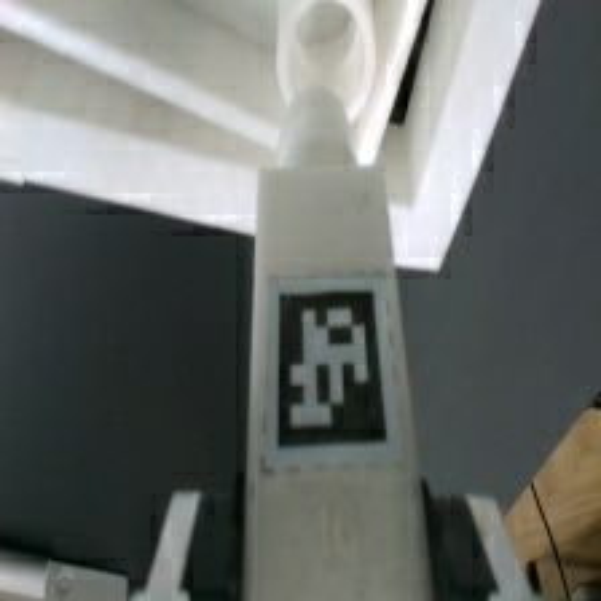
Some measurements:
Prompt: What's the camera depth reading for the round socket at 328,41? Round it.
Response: About 15 cm

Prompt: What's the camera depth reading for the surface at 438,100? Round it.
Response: About 15 cm

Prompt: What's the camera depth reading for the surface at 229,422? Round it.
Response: About 30 cm

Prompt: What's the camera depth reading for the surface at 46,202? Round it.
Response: About 21 cm

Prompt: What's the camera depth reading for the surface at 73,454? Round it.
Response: About 32 cm

